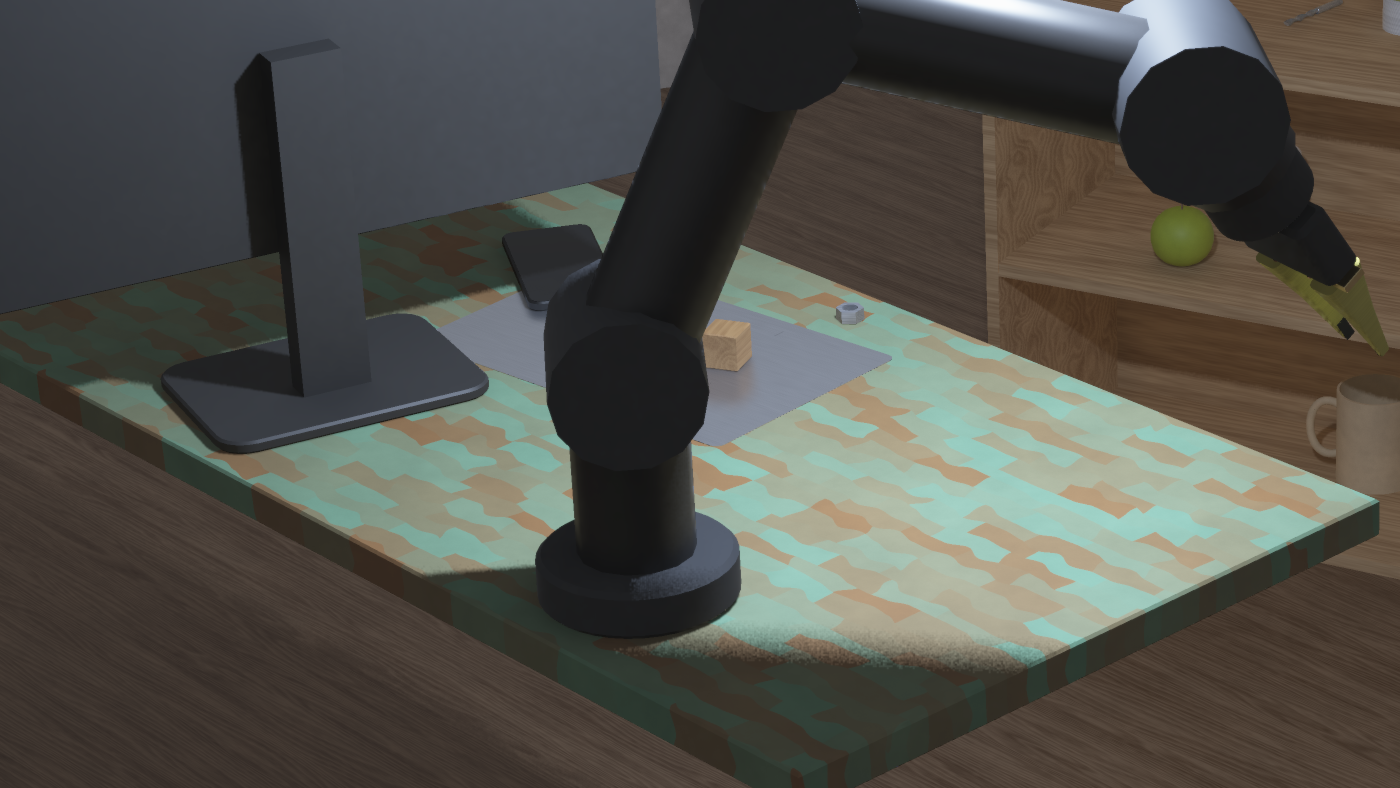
the block @ [727, 344] to the phone @ [549, 259] dist (feet):
0.9
the monitor @ [299, 168] to the nut @ [850, 313] dist (feet):
1.5
point [172, 373] to point [221, 423] dist (feet):
0.4
point [529, 258] to point [1242, 508] dist (feet):
2.4
